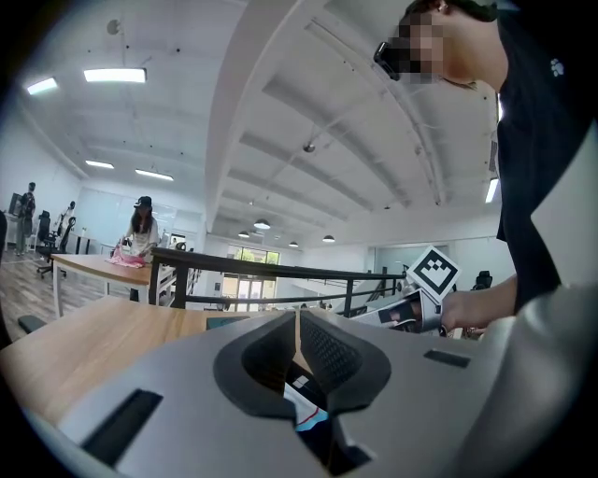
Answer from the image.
Q1. How far does the camera sit from the spot at 196,163?
A1. approx. 3.7 m

Q2. Which object lies further away from the lens, the spot at 417,196 or the spot at 411,213?
A2. the spot at 411,213

Q3. How far is the spot at 417,196 to the spot at 341,291?
A3. approx. 5.3 m

Q4. Is the spot at 240,277 more in the foreground than the spot at 390,264? (yes/no)
A4. no

Q5. What is the distance between the spot at 411,213 and the spot at 196,163, measured point to point?
A5. approx. 8.1 m

Q6. which of the spot at 422,206 and the spot at 341,291 does the camera see from farther away
A6. the spot at 341,291

